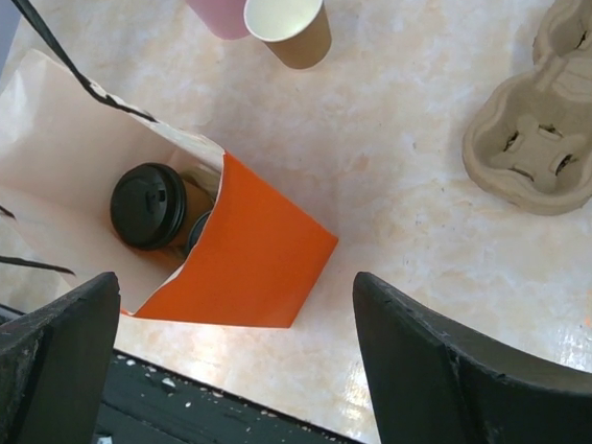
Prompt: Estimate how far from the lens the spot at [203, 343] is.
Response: Somewhere near 52.0 cm.

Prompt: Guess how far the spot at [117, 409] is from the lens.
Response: That's 53.2 cm.

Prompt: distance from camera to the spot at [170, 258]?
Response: I'd estimate 45.5 cm.

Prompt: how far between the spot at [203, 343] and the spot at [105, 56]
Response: The distance is about 46.8 cm.

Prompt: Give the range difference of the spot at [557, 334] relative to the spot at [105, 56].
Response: Around -25.8 cm, I think.

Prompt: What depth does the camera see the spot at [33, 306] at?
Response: Roughly 61.5 cm from the viewpoint.

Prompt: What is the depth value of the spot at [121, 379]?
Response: 54.1 cm.

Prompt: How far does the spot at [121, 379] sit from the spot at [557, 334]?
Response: About 47.0 cm.

